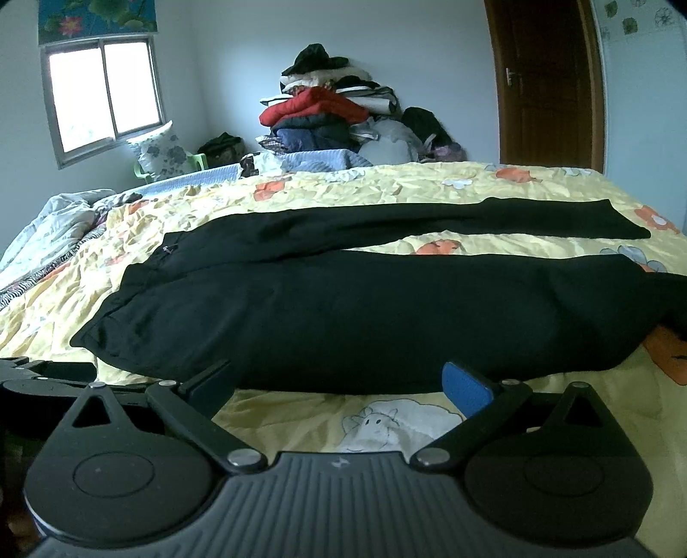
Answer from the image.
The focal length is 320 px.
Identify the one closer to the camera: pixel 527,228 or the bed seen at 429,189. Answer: Looks like pixel 527,228.
